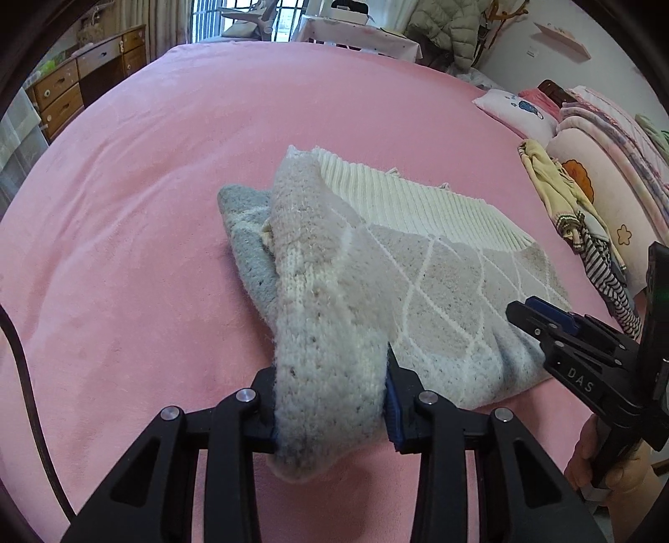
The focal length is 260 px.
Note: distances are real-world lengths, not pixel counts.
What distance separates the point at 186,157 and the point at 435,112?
1.952 feet

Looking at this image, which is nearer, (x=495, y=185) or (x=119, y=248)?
(x=119, y=248)

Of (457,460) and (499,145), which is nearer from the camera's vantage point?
(457,460)

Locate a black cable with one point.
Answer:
(26, 376)

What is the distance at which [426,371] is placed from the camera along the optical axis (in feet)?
0.542

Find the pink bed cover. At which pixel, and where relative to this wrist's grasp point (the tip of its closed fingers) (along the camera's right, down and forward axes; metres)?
(167, 209), offset (-0.173, -0.113, 0.091)

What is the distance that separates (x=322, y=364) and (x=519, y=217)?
49.5 centimetres

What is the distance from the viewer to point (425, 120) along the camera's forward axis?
46.4 cm

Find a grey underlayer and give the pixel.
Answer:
[246,234]

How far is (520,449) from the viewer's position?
0.048 m

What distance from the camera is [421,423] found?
69 mm

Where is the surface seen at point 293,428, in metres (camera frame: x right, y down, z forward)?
(-0.012, 0.046, 0.071)

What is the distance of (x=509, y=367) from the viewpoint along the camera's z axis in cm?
18.1

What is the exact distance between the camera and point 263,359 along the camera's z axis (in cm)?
18.3

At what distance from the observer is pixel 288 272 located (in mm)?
100

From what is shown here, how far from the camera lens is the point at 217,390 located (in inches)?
6.39

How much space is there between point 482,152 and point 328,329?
0.623m

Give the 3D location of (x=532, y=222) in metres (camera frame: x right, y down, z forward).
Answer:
(0.414, -0.127, 0.402)

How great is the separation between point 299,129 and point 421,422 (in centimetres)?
38.6

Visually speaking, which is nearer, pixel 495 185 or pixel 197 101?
pixel 197 101
